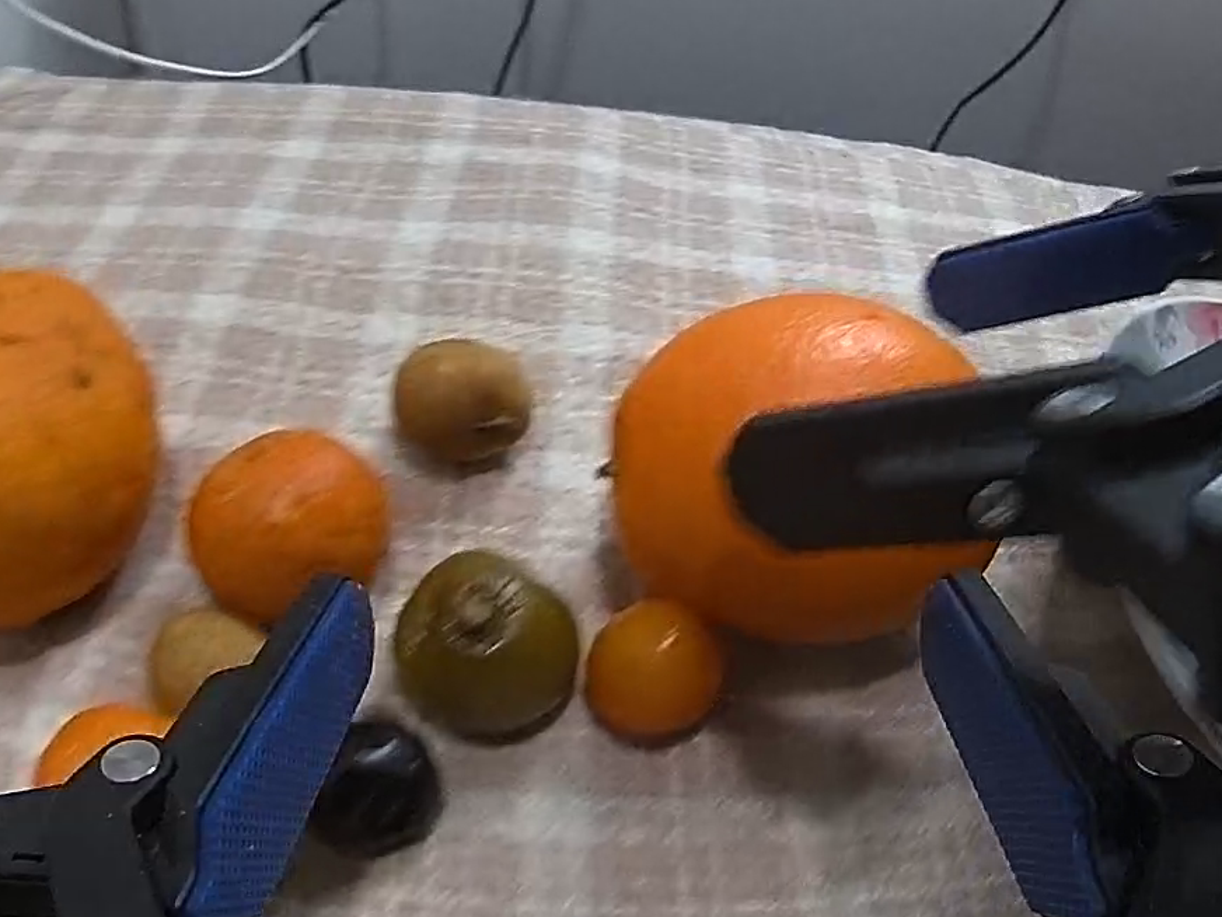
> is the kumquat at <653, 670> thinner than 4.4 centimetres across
Yes
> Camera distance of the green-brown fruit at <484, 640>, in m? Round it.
0.13 metres
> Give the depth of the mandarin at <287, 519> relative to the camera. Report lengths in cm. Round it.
14 centimetres
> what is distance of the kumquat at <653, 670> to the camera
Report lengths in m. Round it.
0.14 metres
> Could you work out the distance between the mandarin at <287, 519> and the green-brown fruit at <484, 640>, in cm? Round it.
4 centimetres
